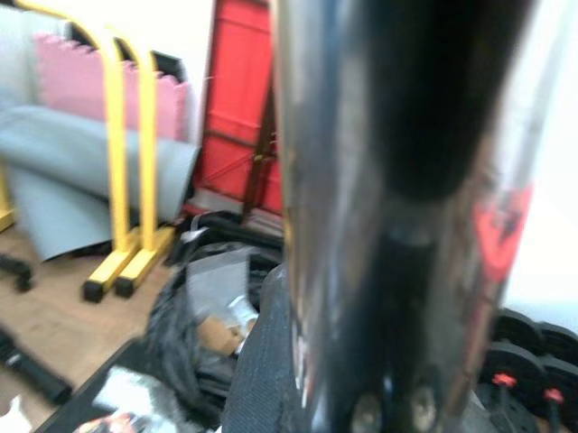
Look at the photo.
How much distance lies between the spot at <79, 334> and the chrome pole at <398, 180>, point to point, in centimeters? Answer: Straight line: 111.4 centimeters.
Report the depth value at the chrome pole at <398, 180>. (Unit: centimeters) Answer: It's about 6.3 centimeters away.
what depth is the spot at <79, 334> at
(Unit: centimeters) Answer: Approximately 96.3 centimeters.
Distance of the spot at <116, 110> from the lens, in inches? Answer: That's 36.2 inches.
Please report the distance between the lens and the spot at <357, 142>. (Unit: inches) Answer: It's 2.4 inches away.
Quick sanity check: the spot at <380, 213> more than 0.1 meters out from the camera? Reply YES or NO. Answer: NO.
